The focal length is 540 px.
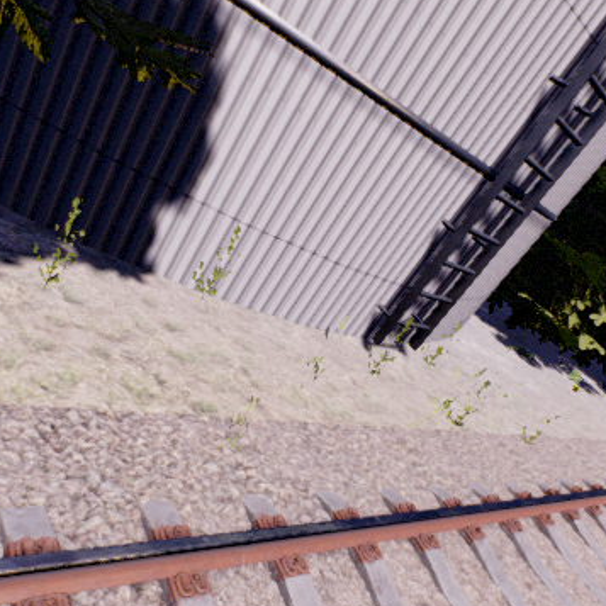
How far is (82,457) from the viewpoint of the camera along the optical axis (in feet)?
11.0

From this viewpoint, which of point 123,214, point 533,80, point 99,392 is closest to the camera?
point 99,392

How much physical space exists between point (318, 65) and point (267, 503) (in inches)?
158

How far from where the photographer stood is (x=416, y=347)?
8197 mm

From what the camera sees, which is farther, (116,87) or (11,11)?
(116,87)

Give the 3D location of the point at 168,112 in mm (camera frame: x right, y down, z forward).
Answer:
(-1276, -1781, 5289)

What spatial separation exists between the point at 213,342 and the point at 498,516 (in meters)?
3.40

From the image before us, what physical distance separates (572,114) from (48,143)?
6.25m

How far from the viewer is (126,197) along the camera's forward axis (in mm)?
5613

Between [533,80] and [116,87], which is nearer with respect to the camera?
[116,87]

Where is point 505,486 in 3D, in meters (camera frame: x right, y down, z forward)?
(2.36, 2.16, 6.23)

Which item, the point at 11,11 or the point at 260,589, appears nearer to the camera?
the point at 260,589

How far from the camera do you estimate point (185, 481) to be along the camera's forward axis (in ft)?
11.9

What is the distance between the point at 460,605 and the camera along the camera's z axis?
4080 mm

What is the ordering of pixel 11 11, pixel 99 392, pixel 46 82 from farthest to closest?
pixel 46 82 > pixel 99 392 > pixel 11 11

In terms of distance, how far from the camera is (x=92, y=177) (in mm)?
5455

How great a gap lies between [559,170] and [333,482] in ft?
16.9

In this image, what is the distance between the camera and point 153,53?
434 cm

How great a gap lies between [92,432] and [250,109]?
3.41 m

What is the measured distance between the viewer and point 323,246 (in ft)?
21.5

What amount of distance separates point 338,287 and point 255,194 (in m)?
1.79

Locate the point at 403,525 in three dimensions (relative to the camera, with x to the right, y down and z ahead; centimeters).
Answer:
(81, 181, 428)

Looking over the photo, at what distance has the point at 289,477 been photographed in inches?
168
